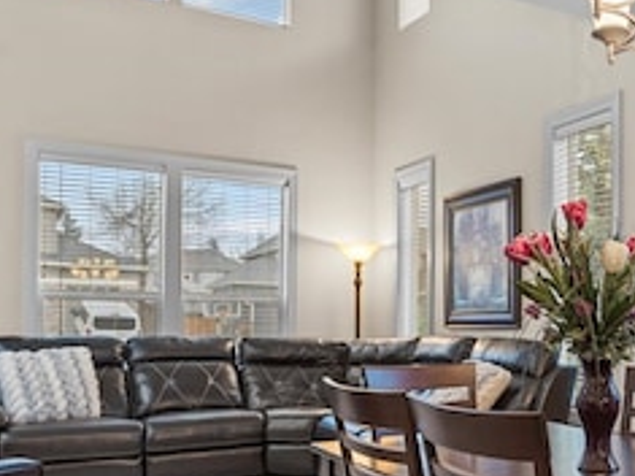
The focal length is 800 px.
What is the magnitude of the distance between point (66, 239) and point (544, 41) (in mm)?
3889

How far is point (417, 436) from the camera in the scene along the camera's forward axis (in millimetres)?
1615

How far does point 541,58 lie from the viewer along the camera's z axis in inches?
202

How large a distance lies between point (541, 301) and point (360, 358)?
449 centimetres

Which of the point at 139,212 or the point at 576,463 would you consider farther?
the point at 139,212

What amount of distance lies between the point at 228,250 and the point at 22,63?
1955mm

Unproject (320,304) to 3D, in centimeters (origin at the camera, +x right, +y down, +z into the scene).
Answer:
(7, 61, 735)

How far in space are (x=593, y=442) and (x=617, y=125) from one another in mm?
2878

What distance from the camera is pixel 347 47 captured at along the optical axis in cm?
762

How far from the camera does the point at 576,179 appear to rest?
4738 mm

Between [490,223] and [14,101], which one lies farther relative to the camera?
[14,101]

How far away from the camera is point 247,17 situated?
7376 millimetres

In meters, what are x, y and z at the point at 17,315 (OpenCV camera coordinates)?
(-2.08, 0.61, 6.52)

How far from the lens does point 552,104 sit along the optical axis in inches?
197

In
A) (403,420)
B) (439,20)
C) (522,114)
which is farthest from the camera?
(439,20)

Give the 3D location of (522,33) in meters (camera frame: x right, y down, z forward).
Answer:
(1.40, -1.36, 5.36)

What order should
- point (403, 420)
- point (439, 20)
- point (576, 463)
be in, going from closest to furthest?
point (403, 420)
point (576, 463)
point (439, 20)

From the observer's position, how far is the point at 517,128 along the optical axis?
5.38 metres

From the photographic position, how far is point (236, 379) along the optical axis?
636 cm

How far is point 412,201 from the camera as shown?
22.5 feet

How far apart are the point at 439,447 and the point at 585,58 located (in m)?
3.76

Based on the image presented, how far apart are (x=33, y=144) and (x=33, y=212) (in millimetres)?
493

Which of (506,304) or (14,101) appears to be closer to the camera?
(506,304)
